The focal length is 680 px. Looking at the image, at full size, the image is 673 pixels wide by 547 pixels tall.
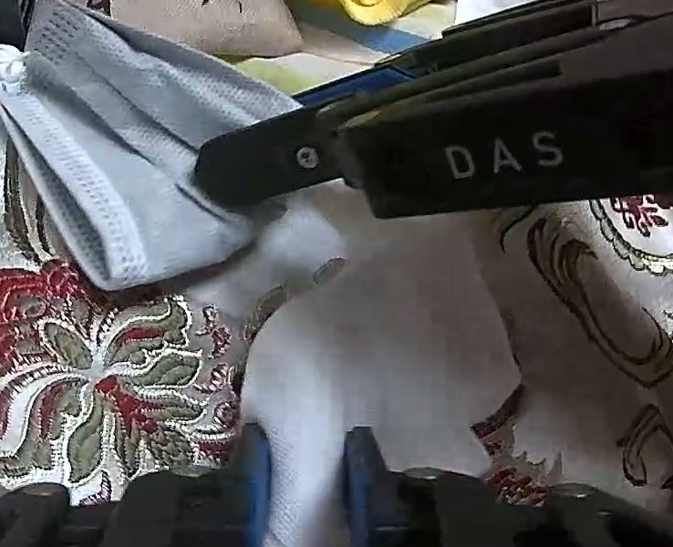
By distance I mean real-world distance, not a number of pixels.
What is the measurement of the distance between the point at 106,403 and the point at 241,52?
14.1 cm

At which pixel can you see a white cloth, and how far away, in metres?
(374, 328), 0.167 metres

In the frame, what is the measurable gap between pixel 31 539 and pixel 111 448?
0.075 metres

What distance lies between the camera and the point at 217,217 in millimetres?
173

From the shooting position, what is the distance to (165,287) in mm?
179

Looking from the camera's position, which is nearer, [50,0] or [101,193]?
[101,193]

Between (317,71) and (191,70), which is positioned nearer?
(191,70)

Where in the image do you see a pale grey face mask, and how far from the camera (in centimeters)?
(118,126), 17.5 centimeters

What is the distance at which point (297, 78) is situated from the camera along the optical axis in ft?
0.783

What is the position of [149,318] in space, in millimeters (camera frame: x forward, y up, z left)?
(172, -12, 48)

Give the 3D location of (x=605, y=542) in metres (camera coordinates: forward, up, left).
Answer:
(0.077, -0.034, -0.035)

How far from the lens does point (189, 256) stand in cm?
16.9

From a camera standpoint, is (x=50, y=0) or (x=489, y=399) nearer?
(x=489, y=399)

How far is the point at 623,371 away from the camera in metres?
0.199

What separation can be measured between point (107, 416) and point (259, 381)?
3.8cm

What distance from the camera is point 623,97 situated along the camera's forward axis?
8.6cm

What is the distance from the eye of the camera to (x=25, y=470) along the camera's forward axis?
138 millimetres

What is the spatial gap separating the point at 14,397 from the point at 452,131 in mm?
115

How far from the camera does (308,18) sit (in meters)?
0.262
